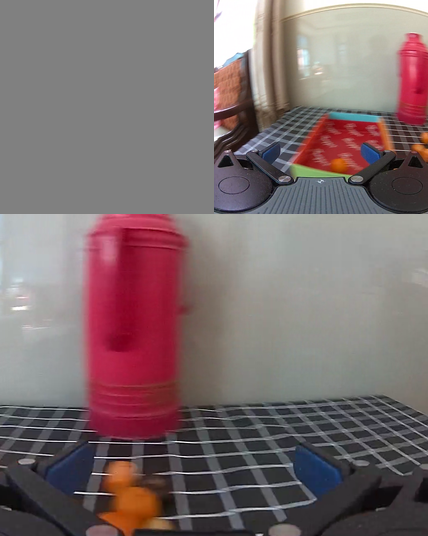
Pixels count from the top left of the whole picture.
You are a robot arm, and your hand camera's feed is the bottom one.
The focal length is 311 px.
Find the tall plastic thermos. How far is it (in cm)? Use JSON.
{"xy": [135, 312], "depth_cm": 37.6}
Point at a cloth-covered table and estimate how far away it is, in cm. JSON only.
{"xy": [285, 463], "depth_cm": 36.0}
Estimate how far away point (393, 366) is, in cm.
63.3
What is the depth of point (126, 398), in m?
0.40
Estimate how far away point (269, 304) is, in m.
0.56
